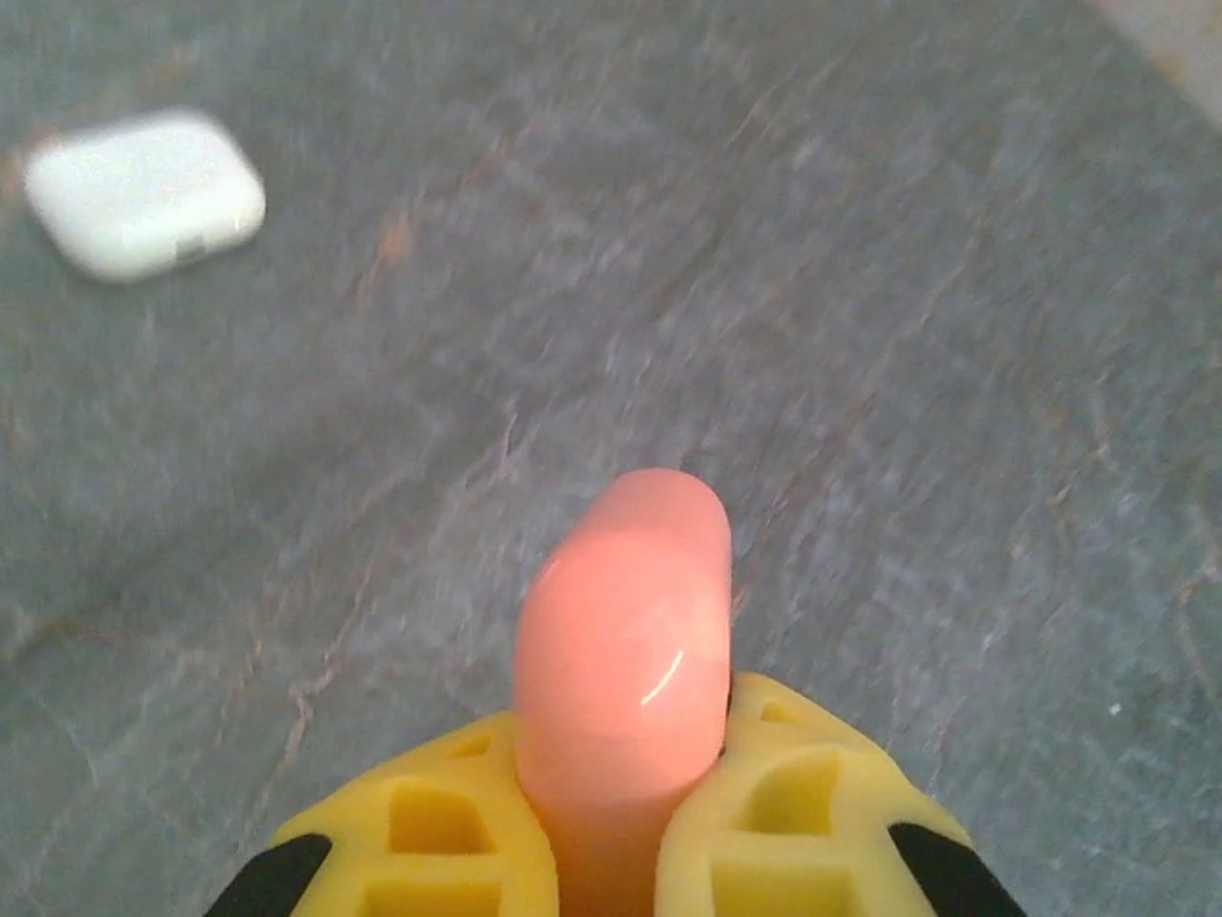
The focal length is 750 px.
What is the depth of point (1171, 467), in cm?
33.9
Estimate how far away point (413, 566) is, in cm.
21.6
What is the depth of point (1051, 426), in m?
0.325
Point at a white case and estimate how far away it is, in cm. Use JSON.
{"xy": [155, 191], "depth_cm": 22.0}
